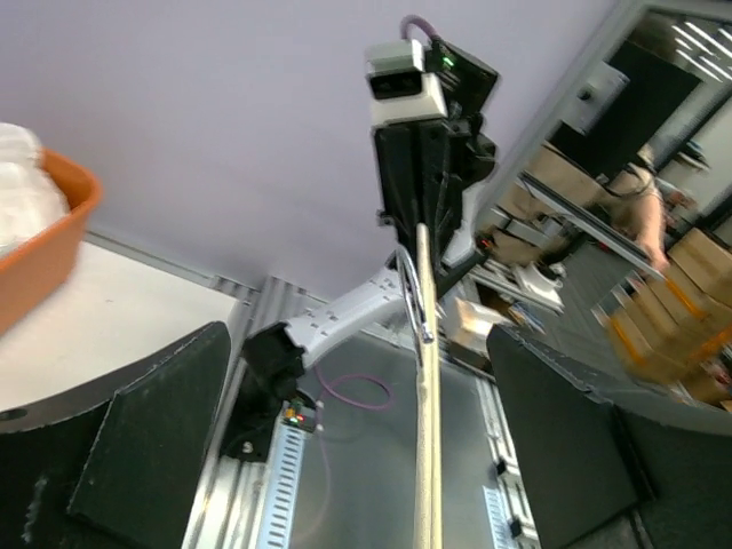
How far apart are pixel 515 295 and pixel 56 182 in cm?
121.0

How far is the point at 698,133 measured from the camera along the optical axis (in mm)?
4893

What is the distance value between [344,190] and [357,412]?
0.399 metres

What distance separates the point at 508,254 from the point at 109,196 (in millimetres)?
1133

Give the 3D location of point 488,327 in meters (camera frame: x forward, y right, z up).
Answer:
(1.059, 0.288, -0.116)

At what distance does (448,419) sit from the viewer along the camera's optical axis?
867mm

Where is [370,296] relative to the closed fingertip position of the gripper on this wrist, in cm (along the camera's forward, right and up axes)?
(51.1, 0.5, -0.7)

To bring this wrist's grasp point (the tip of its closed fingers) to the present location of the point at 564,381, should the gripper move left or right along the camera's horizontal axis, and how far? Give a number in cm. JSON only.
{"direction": "right", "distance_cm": 4.4}

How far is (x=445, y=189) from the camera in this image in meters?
0.362

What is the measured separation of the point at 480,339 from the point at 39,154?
91.0cm

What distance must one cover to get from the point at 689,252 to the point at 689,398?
112.4 cm

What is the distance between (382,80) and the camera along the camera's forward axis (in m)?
0.339

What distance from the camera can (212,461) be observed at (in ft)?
1.952

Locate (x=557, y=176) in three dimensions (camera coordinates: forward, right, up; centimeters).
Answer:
(109.5, 46.9, 25.2)

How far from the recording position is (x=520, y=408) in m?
0.122

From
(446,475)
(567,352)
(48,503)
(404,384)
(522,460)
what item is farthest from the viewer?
(567,352)

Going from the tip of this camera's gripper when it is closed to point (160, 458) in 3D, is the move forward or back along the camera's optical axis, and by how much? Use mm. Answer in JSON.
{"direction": "back", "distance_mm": 51}

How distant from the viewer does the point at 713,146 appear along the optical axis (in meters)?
4.672

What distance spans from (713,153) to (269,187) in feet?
18.137

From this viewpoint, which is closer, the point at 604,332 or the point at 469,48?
the point at 469,48

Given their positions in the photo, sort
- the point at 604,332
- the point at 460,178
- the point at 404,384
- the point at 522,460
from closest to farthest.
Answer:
the point at 522,460, the point at 460,178, the point at 404,384, the point at 604,332

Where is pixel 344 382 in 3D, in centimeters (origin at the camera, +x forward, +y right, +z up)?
(81.4, -4.2, -18.9)

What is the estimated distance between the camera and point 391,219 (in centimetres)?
39.8

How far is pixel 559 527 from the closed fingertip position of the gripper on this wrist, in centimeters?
7.7

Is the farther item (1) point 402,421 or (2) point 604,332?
(2) point 604,332

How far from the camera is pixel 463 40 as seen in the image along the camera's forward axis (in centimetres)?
67.8

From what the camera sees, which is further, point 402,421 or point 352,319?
point 402,421
